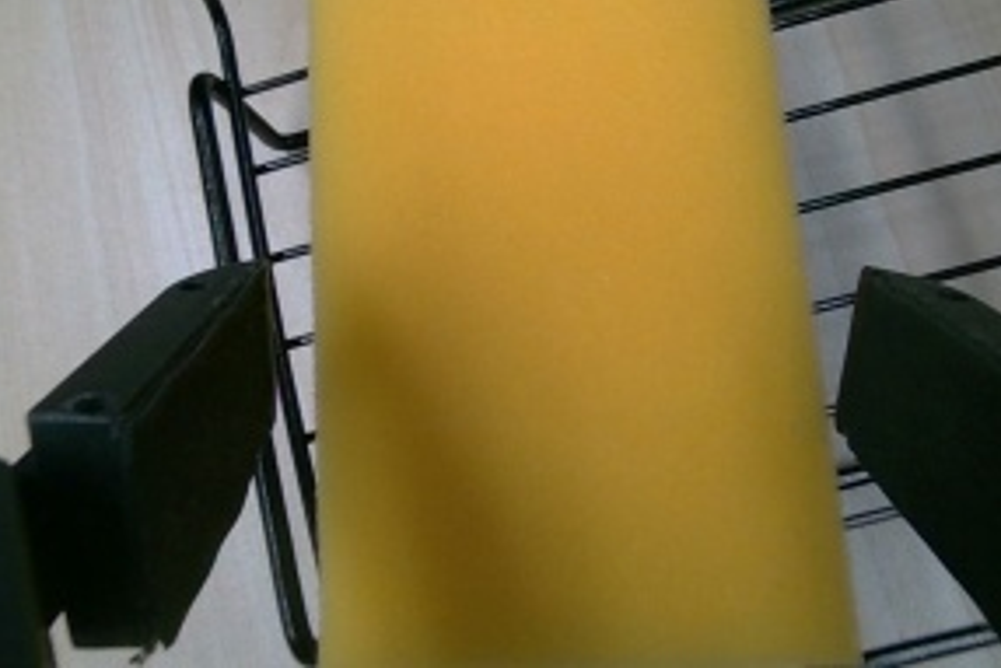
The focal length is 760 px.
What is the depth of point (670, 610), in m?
0.096
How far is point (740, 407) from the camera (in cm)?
10.0
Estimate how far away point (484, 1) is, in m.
0.114
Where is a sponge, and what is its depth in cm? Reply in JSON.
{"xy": [565, 264], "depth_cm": 10.6}
